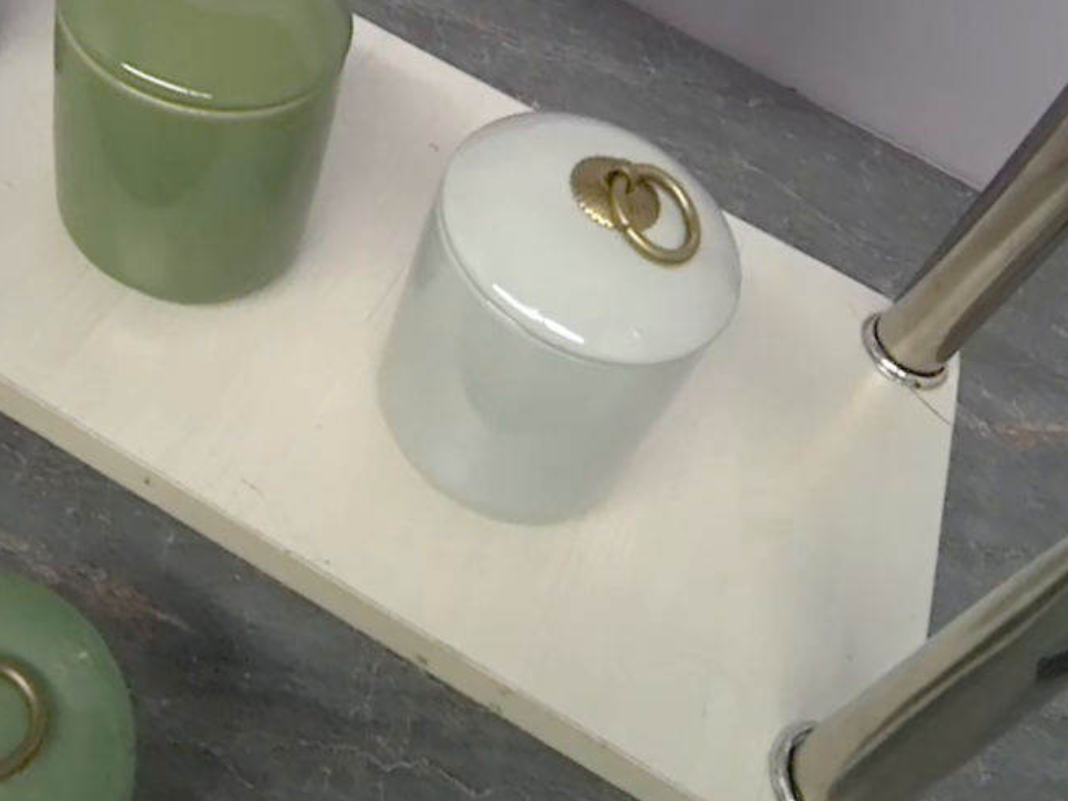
What is the maximum extent of the glossy white ceramic canister seen at <576, 277>?
=> 3.9 inches
Is the glossy white ceramic canister seen at <576, 277>'s width bigger than 4.6 inches? Yes or no?
=> No
what is distance between the glossy white ceramic canister seen at <576, 277> and the light green canister seen at <205, 25>
=> 4.2 inches
please estimate depth for the glossy white ceramic canister seen at <576, 277>
=> 9.6 inches
